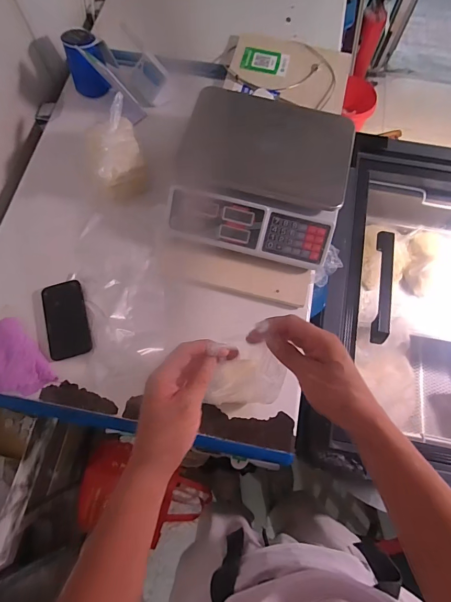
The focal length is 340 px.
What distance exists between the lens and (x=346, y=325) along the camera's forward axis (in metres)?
0.743

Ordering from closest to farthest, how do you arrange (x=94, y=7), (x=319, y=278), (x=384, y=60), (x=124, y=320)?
(x=124, y=320)
(x=319, y=278)
(x=94, y=7)
(x=384, y=60)

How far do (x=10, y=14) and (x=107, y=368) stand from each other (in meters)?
0.807

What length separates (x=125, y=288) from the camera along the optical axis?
0.674 meters

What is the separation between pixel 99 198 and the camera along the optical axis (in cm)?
75.3

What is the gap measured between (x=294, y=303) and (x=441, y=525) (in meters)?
0.429

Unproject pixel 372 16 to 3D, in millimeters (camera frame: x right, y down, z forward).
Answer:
(752, -1456, 1725)

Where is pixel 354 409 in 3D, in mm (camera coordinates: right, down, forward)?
(134, 113, 351)

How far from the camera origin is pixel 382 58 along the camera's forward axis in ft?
6.989

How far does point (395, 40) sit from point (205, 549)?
2.696 m

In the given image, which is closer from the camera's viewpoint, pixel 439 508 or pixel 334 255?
pixel 439 508

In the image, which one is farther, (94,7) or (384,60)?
(384,60)

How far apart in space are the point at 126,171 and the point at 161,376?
49.2 centimetres

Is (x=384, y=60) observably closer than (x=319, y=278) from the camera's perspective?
No

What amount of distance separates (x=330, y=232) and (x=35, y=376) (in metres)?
0.613

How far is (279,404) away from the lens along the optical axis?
2.068 feet

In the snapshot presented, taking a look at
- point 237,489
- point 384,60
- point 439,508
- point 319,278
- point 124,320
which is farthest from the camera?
point 384,60

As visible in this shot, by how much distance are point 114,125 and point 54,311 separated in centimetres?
39.8

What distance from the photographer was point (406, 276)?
985mm

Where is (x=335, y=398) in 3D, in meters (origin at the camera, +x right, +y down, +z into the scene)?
(0.117, 0.104, 0.359)

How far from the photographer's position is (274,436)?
617mm

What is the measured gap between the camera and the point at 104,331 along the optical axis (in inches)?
25.79

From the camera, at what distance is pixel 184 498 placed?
1.402 m
